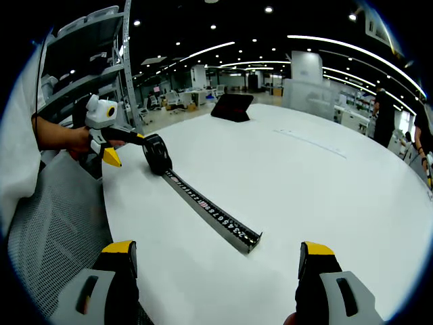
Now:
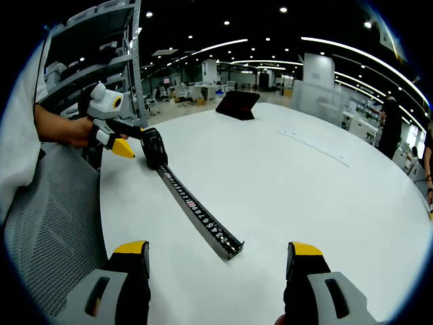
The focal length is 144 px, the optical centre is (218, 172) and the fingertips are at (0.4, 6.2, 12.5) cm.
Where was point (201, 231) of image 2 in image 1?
[217, 228]
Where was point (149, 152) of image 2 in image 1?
[152, 158]
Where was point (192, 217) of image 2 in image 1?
[206, 216]
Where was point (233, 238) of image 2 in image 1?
[250, 232]
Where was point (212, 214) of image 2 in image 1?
[226, 212]
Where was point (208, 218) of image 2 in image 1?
[222, 216]
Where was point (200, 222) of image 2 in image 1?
[215, 220]
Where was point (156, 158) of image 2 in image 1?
[160, 163]
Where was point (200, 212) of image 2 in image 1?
[214, 211]
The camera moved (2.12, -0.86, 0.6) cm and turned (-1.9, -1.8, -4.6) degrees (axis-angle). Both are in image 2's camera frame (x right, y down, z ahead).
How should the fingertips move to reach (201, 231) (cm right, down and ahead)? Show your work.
Match in image 1: (217, 228)
Lens distortion: small
With the camera's turn undone = (217, 228) rotated by (1.9, 1.8, 4.6) degrees = (217, 222)
Shift in x = 217 − 201 = 16 px
Pixels from centre = 217 − 218 = -1 px
Depth = (focal length × move right − pixels from centre × move ahead) / shift = (144 × 2.12 − (-1) × 0.6) / 16 = (305.28 − (-0.6)) / 16 = 305.88 / 16 = 19.1 cm
Right of the camera ≈ -2.4 cm
Down from the camera ≈ 8.5 cm
Offset = (right, down, depth) − fingertips = (-2.4, 8.5, 19.1) − (0.4, 6.2, 12.5) = (-2.8, 2.3, 6.6) cm
Would closing now pinch that exact spot? no
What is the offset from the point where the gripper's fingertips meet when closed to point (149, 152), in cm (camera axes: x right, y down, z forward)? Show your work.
Match in image 1: (152, 158)
Lens distortion: too large to triangulate
Depth by eye ≈ 29.1 cm
Right of the camera ≈ -15.5 cm
Down from the camera ≈ -4.3 cm
Offset = (right, down, depth) − fingertips = (-15.5, -4.3, 29.1) − (0.4, 6.2, 12.5) = (-15.9, -10.5, 16.6) cm
Would closing now pinch that exact spot? no
